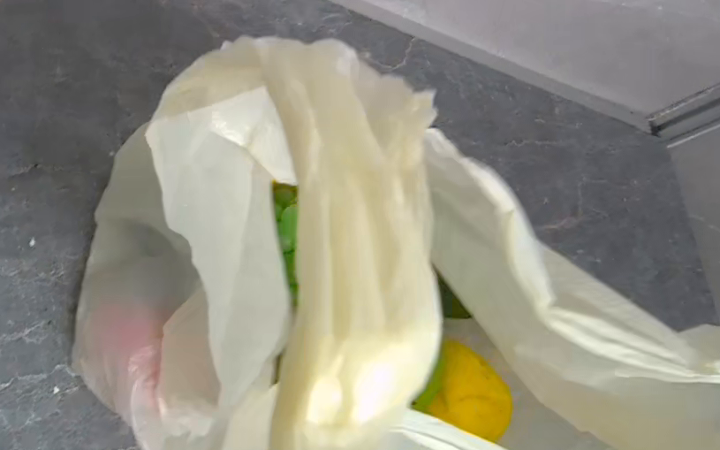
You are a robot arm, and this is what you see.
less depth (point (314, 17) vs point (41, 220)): point (41, 220)
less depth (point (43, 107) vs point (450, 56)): point (43, 107)
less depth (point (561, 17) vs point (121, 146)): point (121, 146)
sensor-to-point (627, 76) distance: 78.4 centimeters
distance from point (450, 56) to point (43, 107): 41.6 centimeters
